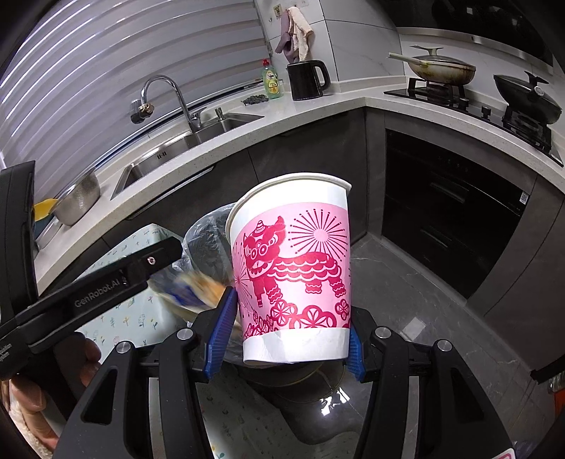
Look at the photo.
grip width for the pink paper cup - 55 mm
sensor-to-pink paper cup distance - 91 mm
